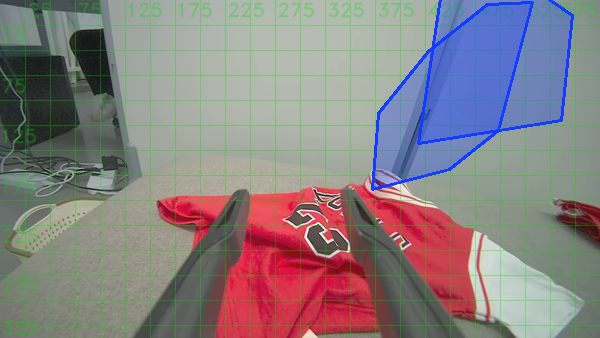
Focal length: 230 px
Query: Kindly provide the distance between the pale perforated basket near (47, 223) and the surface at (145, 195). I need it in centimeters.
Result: The pale perforated basket near (47, 223) and the surface at (145, 195) sit about 49.0 cm from each other.
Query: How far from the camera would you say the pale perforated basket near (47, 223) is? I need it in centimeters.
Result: Judging by eye, the pale perforated basket near (47, 223) is 58.1 cm from the camera.
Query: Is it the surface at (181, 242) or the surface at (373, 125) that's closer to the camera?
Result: In the depth comparison of the surface at (181, 242) and the surface at (373, 125), the closer one is the surface at (181, 242).
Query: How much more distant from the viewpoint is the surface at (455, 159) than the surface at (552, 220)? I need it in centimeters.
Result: The surface at (455, 159) sits deeper in the scene than the surface at (552, 220), by 36.5 cm.
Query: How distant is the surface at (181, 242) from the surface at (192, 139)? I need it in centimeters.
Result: Measured point to point, the surface at (192, 139) and the surface at (181, 242) are 64.8 cm apart.
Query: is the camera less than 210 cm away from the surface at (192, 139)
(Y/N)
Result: Y
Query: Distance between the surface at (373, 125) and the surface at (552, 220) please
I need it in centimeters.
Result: The actual distance between the surface at (373, 125) and the surface at (552, 220) is close to 50.3 cm.
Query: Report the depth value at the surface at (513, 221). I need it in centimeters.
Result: The surface at (513, 221) has a depth from the camera of 41.7 cm.
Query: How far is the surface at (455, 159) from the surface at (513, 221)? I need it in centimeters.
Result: The straight-line distance between the surface at (455, 159) and the surface at (513, 221) is 45.2 cm.
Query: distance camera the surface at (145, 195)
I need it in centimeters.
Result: From the lens, the surface at (145, 195) is about 36.6 cm away.
